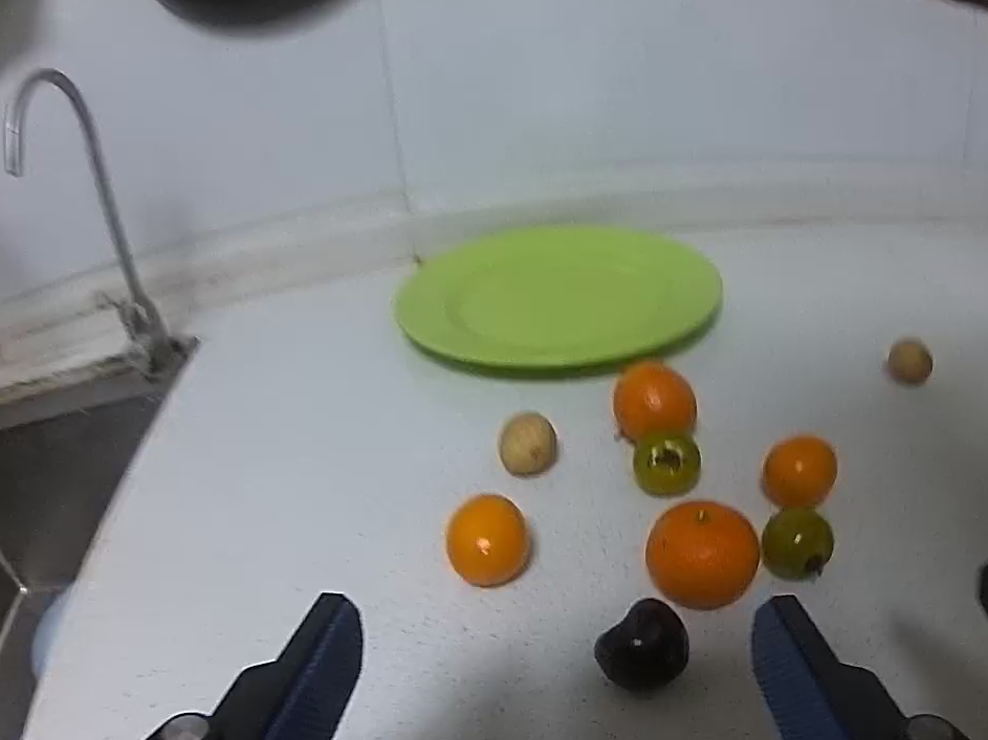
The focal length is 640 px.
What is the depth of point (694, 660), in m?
0.210
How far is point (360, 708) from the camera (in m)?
0.201
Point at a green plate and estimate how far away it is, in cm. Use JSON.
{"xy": [543, 298], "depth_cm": 43.6}
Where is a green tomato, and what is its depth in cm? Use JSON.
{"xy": [665, 458], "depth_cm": 26.8}
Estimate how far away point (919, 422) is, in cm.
30.7
